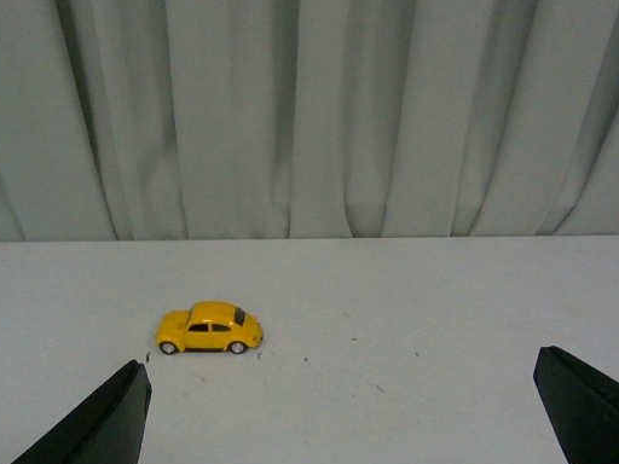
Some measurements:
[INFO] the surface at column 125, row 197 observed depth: 0.61 m
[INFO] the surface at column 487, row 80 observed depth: 0.58 m
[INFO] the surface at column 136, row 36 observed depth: 0.52 m
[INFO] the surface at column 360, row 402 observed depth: 0.43 m
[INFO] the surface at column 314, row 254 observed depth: 0.68 m
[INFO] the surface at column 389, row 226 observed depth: 0.65 m
